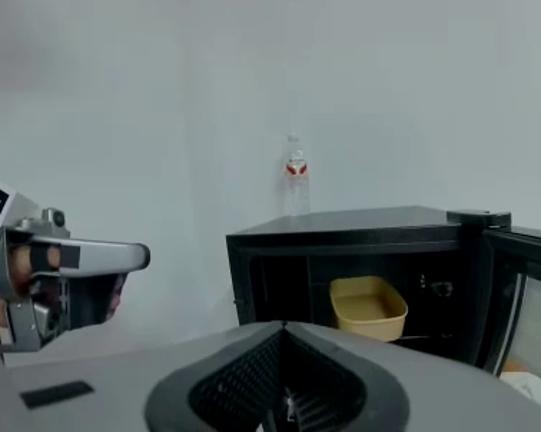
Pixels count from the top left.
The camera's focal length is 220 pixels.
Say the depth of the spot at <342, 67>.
~55.5 centimeters
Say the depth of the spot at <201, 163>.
~73.2 centimeters
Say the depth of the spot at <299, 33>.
~58.6 centimeters
